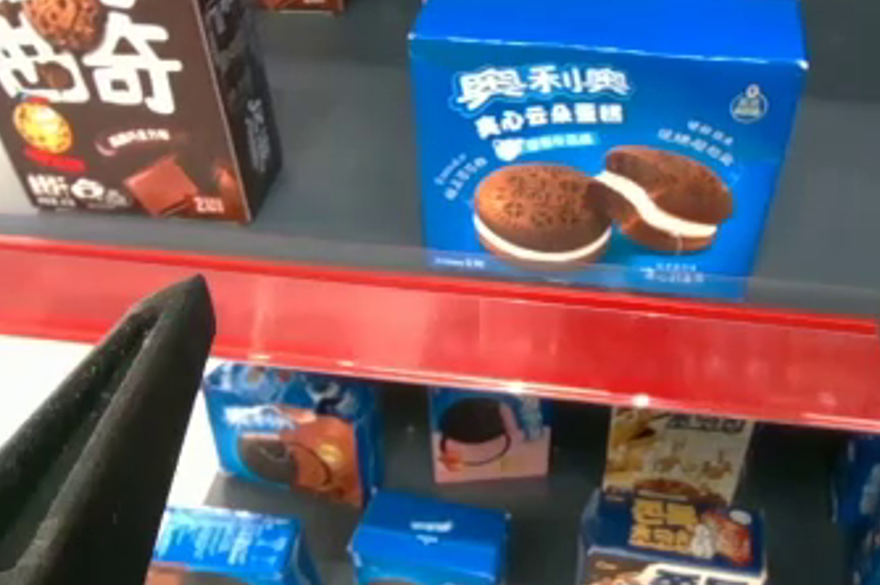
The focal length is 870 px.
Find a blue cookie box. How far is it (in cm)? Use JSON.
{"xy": [580, 54], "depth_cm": 24.5}
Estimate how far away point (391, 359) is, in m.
0.330
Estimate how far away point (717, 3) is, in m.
0.254
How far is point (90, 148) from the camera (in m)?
0.321
